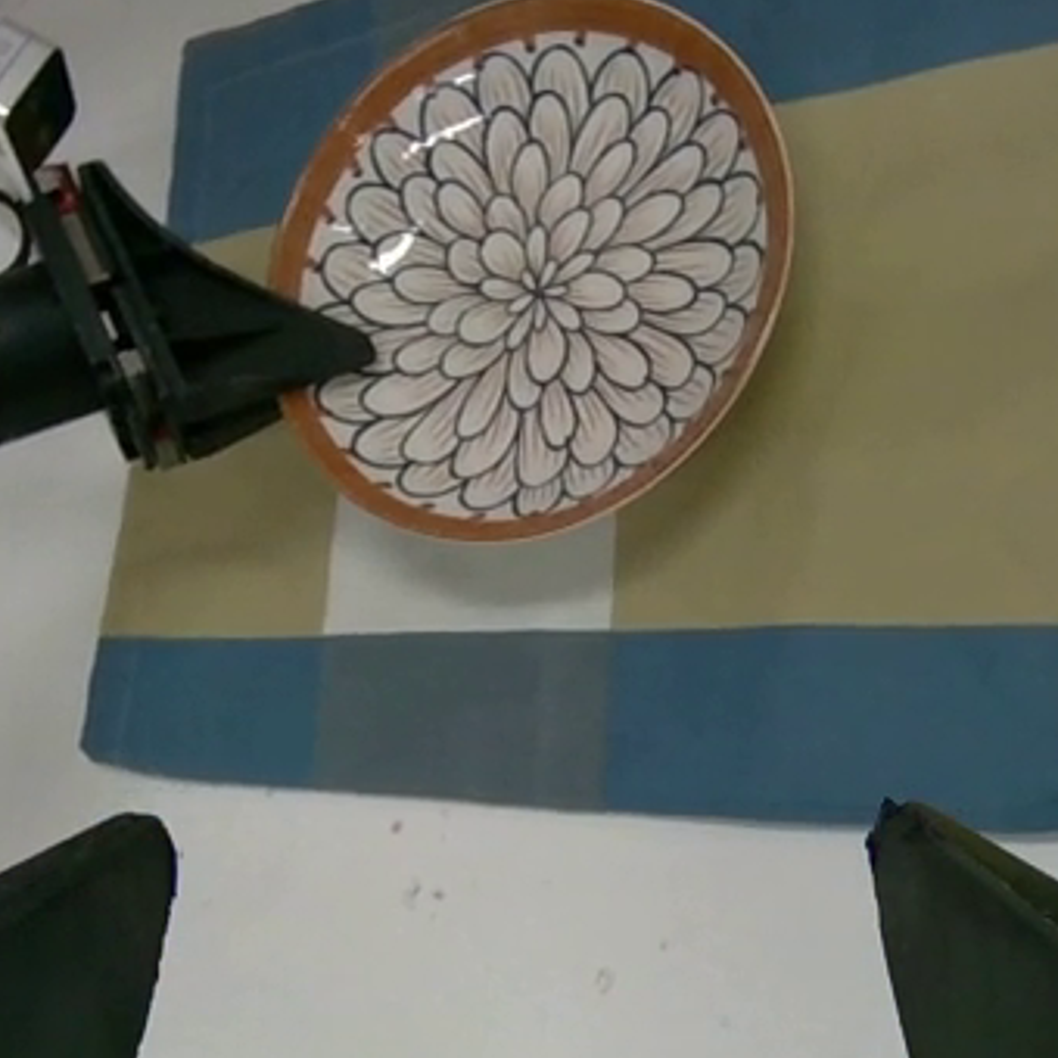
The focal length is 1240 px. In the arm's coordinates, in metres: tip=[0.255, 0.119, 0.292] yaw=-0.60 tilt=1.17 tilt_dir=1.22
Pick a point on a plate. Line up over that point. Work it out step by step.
Plate: at (543, 262)
Spot straight below the gripper: (979, 907)
Gap right in the image ≈ -0.134 m
Gap up in the image ≈ 0.242 m
Image right, in the arm's axes = (cos(yaw), sin(yaw)) = (cos(-0.60), sin(-0.60)) = (0.825, -0.565)
Image up, in the arm's axes = (-sin(yaw), cos(yaw)) = (0.565, 0.825)
Move = gap right × image right + gap up × image up = -0.134 × (0.825, -0.565) + 0.242 × (0.565, 0.825) = (0.026, 0.275) m
New position = tip + move = (0.255, 0.119) + (0.026, 0.275) = (0.281, 0.394) m
Distance to move = √(0.026² + 0.275²) = 0.276 m
Lined up to begin with (within 0.02 m)? 0.276 ≥ 0.02, so no
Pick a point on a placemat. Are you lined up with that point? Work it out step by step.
Placemat: at (931, 387)
Spot straight below the gripper: (979, 907)
Gap right in the image ≈ 0.001 m
Gap up in the image ≈ 0.161 m
Image right, in the arm's axes = (cos(yaw), sin(yaw)) = (cos(-0.60), sin(-0.60)) = (0.825, -0.565)
Image up, in the arm's axes = (-sin(yaw), cos(yaw)) = (0.565, 0.825)
Move = gap right × image right + gap up × image up = 0.001 × (0.825, -0.565) + 0.161 × (0.565, 0.825) = (0.092, 0.132) m
New position = tip + move = (0.255, 0.119) + (0.092, 0.132) = (0.347, 0.251) m
Distance to move = √(0.092² + 0.132²) = 0.161 m
Lined up (within 0.02 m)? 0.161 ≥ 0.02, so no
